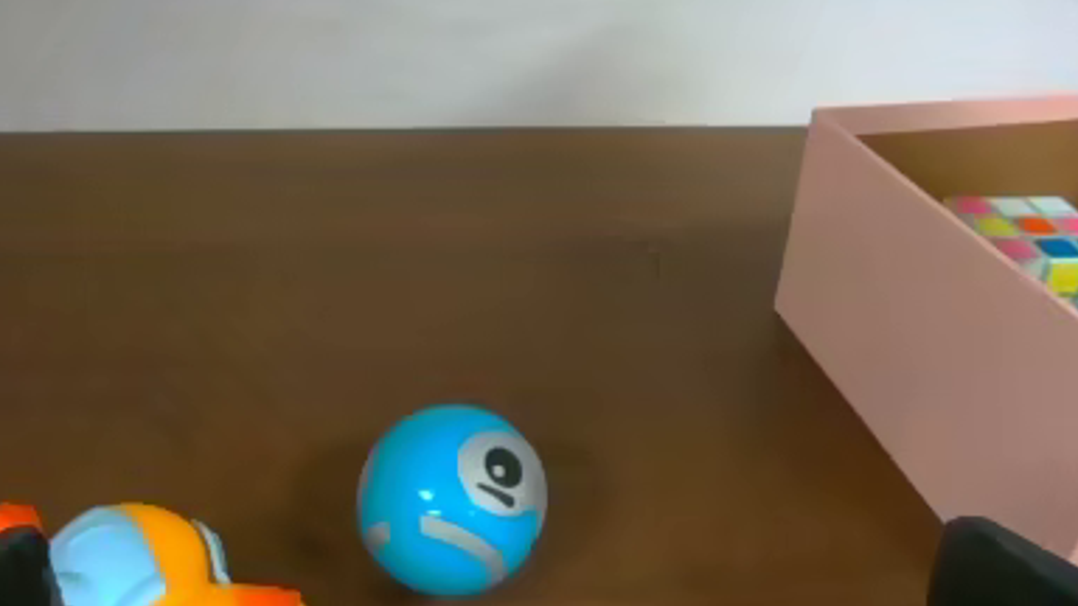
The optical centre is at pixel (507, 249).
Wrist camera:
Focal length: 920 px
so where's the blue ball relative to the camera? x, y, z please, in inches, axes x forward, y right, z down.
(10.3, -0.5, 2.6)

